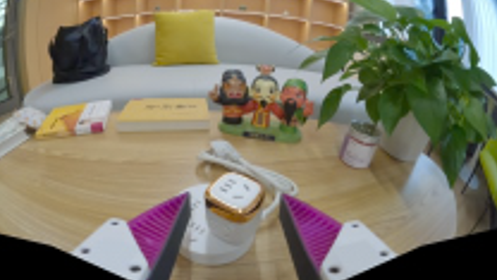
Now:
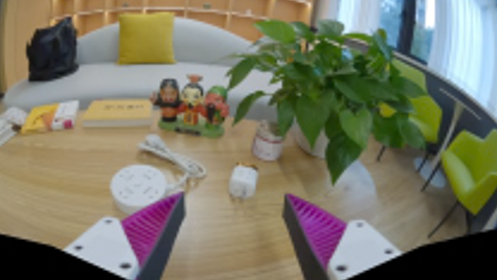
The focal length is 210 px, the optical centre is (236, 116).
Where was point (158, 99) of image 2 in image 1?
[221, 94]
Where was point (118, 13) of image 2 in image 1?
[151, 15]
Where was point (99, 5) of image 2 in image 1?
[129, 10]
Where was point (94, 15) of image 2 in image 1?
[124, 20]
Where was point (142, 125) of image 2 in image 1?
[197, 129]
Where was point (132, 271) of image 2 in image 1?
on the gripper
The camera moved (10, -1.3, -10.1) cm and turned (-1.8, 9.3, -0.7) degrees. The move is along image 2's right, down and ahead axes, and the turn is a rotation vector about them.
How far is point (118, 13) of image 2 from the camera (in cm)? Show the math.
In image 1: (151, 15)
Lens distortion: too large to triangulate
Depth by eye ≈ 223.5 cm
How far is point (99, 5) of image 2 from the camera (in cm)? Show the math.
In image 1: (129, 10)
Lens distortion: too large to triangulate
Depth by eye ≈ 214.9 cm
